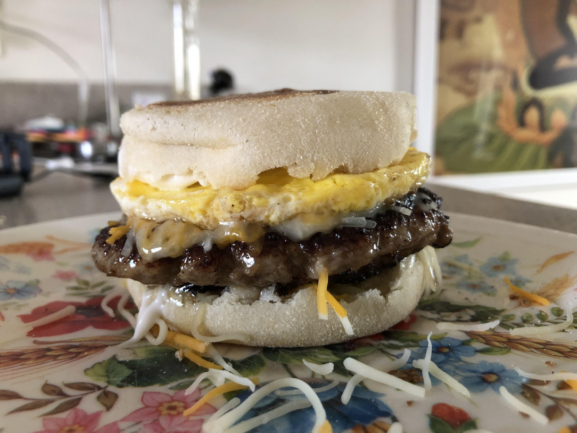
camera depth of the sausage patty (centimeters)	18
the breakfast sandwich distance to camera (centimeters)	17
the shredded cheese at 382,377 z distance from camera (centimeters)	16
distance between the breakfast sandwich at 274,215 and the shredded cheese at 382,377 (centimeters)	5
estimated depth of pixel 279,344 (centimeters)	18
